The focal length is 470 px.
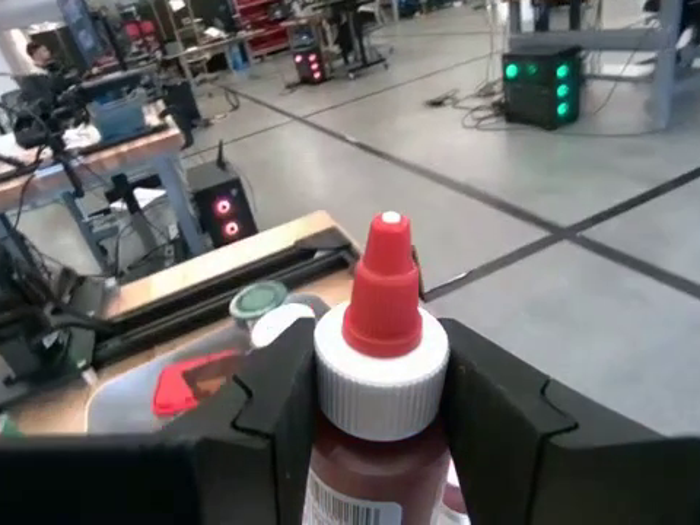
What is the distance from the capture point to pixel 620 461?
0.047 m

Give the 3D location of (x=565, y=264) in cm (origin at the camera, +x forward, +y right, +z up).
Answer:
(190.0, 85.1, -0.8)

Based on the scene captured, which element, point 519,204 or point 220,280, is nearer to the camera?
point 220,280

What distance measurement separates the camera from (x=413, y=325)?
8.7 centimetres

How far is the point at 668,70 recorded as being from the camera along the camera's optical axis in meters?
2.664

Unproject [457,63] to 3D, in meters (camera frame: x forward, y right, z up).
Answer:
(5.352, 1.205, 2.248)

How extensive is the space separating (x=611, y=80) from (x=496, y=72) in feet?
5.388

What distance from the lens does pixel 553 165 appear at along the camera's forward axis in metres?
2.707

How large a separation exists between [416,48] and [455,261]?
5.245 meters

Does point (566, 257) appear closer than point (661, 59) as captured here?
Yes

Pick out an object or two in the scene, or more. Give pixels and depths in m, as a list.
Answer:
- red-capped bottle [372,382]: 0.083 m

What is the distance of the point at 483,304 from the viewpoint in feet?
5.905

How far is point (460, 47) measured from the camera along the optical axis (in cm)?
587.1

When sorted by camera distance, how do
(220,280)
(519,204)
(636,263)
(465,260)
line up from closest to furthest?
(220,280), (636,263), (465,260), (519,204)

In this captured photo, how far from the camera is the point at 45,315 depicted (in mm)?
497

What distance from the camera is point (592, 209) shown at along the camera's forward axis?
221.5 centimetres

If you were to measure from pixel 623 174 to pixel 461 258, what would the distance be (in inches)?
41.71

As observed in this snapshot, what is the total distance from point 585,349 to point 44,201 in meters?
1.828
